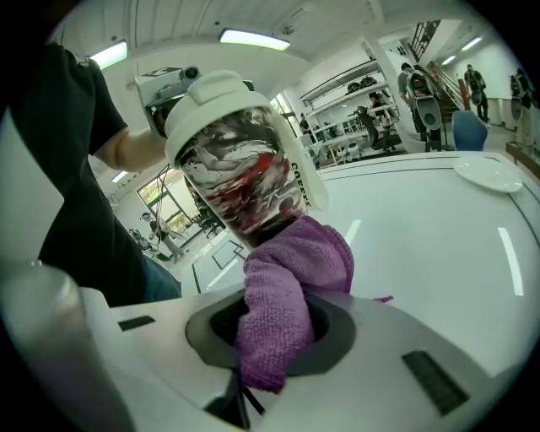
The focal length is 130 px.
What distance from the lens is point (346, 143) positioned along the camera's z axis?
272.0cm

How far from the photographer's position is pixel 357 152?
98.98 inches

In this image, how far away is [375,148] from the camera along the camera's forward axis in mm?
1833

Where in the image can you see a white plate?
(487,174)

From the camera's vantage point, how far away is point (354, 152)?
2.540 metres

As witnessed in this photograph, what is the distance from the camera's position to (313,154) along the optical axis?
2577 millimetres

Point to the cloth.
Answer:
[283, 291]
